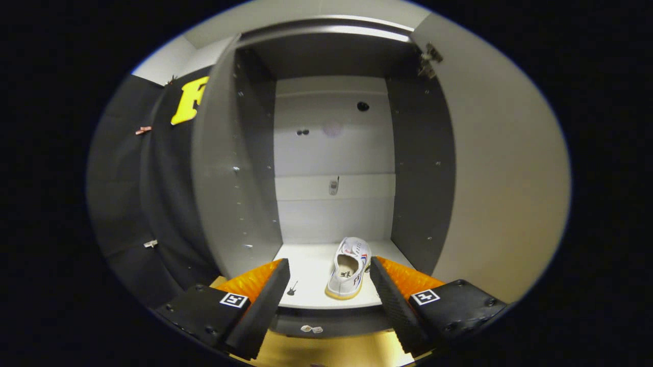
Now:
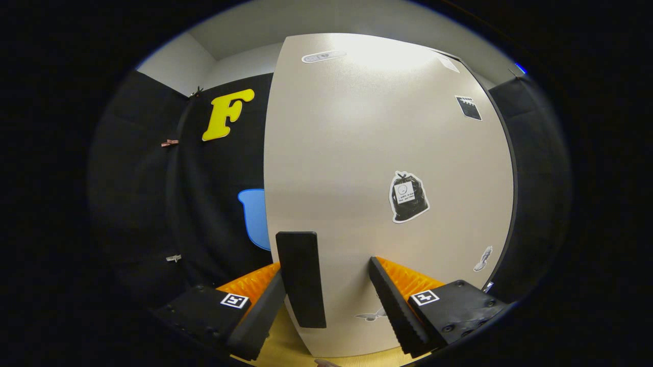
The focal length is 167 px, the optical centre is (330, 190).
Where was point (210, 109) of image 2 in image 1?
[181, 94]
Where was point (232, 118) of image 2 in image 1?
[199, 101]
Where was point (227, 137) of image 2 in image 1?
[193, 119]
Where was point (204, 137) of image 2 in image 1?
[173, 121]
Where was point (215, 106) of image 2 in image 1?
[185, 91]
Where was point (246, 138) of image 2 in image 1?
hidden
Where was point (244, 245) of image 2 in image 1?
hidden
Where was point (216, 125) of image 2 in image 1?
[184, 109]
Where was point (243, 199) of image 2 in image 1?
hidden
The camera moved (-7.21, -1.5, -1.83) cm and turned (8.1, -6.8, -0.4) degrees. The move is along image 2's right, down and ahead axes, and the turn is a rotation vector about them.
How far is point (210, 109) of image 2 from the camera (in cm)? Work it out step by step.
In image 1: (181, 94)
Lens distortion: too large to triangulate
Depth ≈ 57.6 cm
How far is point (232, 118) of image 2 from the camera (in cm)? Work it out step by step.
In image 1: (199, 101)
Lens distortion: too large to triangulate
Depth ≈ 58.8 cm
